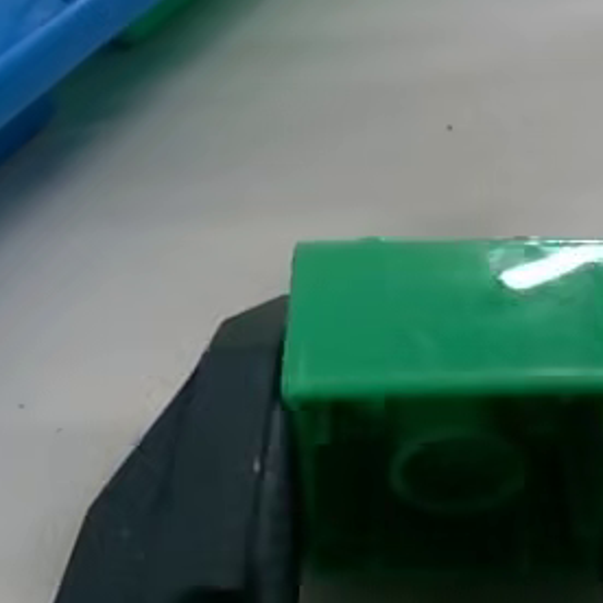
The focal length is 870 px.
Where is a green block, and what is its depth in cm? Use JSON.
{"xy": [475, 385], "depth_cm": 7.1}
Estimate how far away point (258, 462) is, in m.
0.066
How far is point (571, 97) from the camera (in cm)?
16.0
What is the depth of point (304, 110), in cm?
16.5
